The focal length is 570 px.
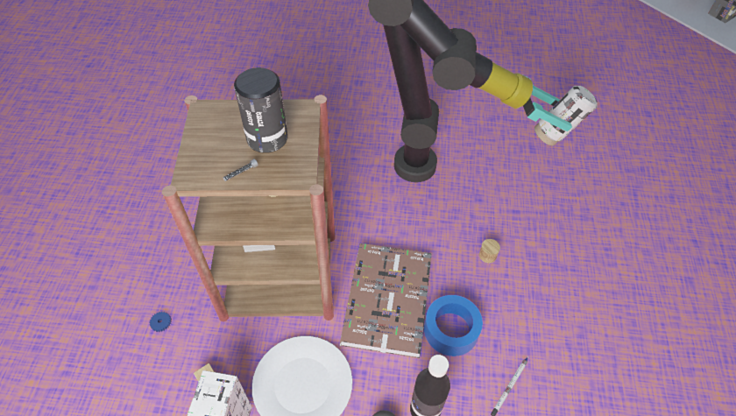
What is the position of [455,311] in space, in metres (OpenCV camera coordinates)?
(0.183, 0.217, 1.200)

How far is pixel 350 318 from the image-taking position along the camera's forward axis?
1.178m

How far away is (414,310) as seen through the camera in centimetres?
119.1

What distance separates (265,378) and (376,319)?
250 millimetres

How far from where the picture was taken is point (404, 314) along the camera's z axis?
3.886 feet

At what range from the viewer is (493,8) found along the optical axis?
6.106ft

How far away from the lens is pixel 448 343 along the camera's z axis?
3.676ft

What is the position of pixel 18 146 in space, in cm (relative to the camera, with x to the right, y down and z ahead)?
(-90.5, -15.9, 147.8)

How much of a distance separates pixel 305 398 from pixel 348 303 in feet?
0.691

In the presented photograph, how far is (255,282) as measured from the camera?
3.555ft

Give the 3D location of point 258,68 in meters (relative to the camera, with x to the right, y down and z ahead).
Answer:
(-0.161, -0.204, 0.837)

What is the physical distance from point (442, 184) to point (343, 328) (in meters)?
0.463

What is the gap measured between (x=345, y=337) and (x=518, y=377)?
0.352 metres

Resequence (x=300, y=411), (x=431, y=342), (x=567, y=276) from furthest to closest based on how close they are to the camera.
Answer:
(x=567, y=276) → (x=431, y=342) → (x=300, y=411)

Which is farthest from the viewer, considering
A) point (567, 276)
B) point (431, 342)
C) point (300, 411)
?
point (567, 276)

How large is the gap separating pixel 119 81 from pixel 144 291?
707 millimetres

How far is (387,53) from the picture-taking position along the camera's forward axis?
5.636ft

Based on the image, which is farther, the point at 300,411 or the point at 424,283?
the point at 424,283

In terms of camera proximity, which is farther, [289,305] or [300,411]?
[289,305]

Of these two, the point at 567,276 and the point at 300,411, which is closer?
the point at 300,411

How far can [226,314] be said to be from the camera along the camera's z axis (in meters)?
1.182

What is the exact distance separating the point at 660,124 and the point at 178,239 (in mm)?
1290

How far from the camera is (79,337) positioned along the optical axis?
3.836ft
